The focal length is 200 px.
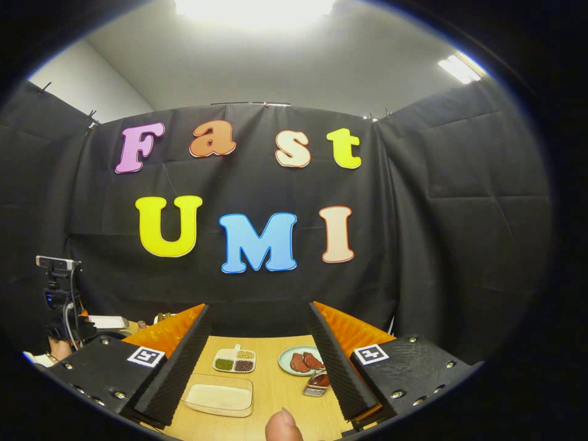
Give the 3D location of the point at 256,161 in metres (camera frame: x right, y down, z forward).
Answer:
(-0.171, -0.320, 0.888)

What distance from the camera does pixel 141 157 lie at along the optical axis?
27.60 inches

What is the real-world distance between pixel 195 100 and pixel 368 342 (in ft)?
10.30

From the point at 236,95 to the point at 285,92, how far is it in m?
0.67

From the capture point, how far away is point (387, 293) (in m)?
0.89

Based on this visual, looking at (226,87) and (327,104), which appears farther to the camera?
(327,104)

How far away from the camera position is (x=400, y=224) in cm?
92.5

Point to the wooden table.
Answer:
[281,397]

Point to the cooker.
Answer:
[108, 321]

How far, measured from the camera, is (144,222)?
0.69m

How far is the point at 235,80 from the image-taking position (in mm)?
1796

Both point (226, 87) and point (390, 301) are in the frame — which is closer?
point (390, 301)

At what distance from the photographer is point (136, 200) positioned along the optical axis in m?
0.68

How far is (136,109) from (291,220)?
8.752 ft

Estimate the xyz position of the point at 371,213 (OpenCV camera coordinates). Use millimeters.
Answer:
(421, -43, 1007)

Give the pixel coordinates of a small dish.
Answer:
[316, 383]

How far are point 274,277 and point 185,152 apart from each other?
31.08 inches

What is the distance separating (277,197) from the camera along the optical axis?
0.90 m

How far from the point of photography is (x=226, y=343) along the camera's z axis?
65.4cm
